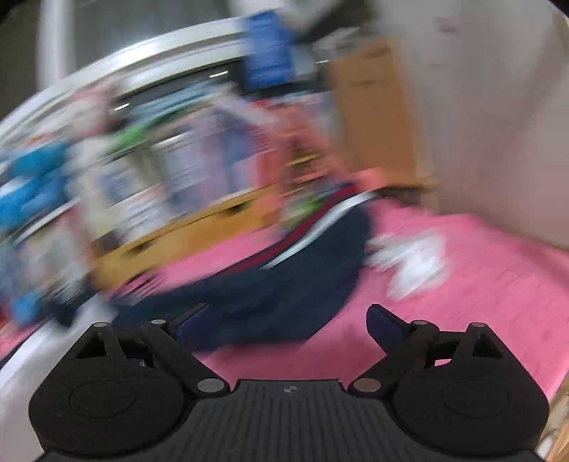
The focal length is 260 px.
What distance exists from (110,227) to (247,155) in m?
0.360

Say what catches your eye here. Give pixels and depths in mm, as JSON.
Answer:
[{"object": "pink cover", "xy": [462, 302], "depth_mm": 177}, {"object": "pale wall", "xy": [498, 106], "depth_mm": 242}]

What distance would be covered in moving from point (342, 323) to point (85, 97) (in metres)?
0.735

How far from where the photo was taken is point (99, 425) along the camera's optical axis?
0.034 metres

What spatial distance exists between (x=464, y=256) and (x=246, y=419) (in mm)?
255

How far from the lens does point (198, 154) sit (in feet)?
1.739

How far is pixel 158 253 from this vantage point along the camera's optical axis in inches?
20.20

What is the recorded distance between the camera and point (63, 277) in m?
0.476

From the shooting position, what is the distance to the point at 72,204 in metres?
0.458

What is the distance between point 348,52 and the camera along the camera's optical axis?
0.416 meters

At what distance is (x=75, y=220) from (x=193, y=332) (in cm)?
57.2

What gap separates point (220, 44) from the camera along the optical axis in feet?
1.941

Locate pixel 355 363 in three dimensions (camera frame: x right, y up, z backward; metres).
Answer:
(0.040, -0.072, -0.149)

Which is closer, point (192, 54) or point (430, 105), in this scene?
point (430, 105)

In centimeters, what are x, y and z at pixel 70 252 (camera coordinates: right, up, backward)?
(-52.8, -1.5, -47.8)

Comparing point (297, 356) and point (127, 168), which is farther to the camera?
point (127, 168)

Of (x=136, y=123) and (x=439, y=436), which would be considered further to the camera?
(x=136, y=123)

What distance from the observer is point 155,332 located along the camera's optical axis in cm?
8.0
